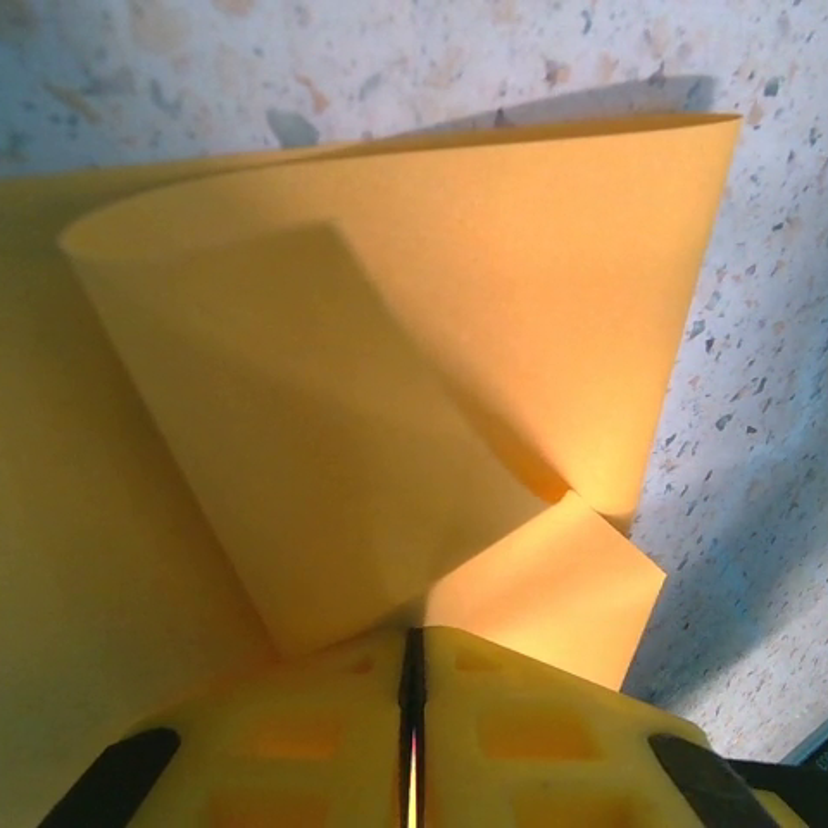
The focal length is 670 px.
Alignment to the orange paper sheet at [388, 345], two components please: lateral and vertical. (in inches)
0.1 inches to the left, then 1.9 inches up

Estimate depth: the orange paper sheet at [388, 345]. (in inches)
about 2.6 inches

